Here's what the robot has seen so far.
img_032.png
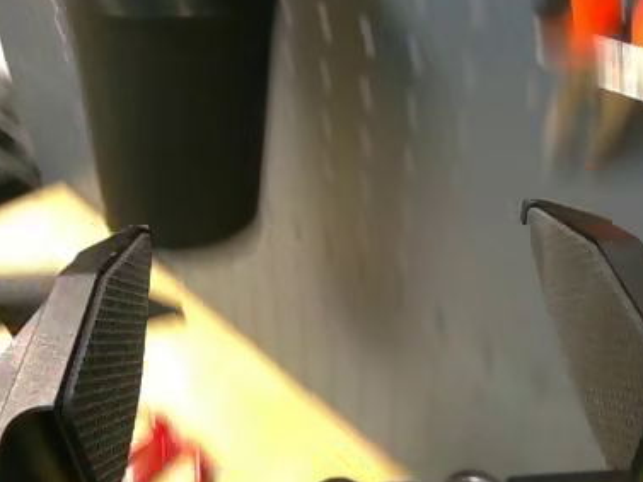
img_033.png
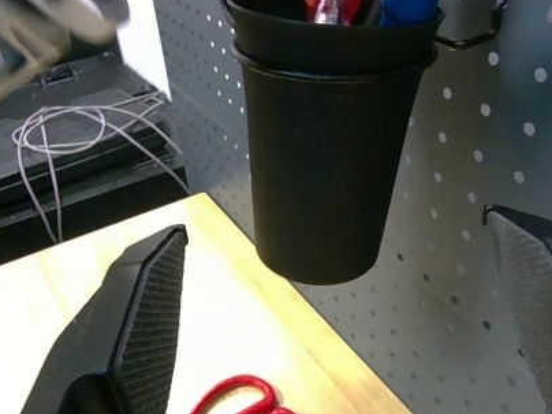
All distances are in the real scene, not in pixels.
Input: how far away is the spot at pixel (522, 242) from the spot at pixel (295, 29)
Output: about 0.107 meters
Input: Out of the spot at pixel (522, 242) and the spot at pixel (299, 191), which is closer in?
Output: the spot at pixel (522, 242)
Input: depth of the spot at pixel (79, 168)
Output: about 0.867 meters
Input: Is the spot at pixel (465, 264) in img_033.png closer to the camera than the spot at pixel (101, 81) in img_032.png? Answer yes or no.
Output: no
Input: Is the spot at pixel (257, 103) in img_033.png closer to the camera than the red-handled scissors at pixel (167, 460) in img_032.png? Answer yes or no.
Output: yes
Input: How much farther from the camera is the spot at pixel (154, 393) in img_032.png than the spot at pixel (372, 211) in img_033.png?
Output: 0.220 meters
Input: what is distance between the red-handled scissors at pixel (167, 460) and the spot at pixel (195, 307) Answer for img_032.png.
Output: about 0.129 meters
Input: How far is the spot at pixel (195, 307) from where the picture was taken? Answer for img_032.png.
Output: about 0.505 meters
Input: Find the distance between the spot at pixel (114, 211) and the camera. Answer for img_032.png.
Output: about 0.250 meters
